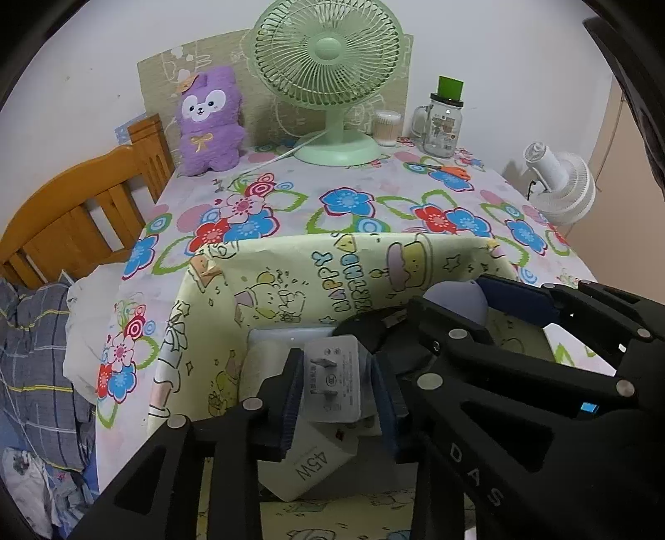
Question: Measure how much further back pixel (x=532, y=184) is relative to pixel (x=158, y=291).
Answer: 32.9 cm

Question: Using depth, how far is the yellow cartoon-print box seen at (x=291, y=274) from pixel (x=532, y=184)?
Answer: 82.4 cm

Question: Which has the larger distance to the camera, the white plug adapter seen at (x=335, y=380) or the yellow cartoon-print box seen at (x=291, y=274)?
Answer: the yellow cartoon-print box

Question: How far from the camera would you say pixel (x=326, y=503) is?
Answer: 10.4 cm

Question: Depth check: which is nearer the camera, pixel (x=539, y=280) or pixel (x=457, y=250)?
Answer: pixel (x=457, y=250)

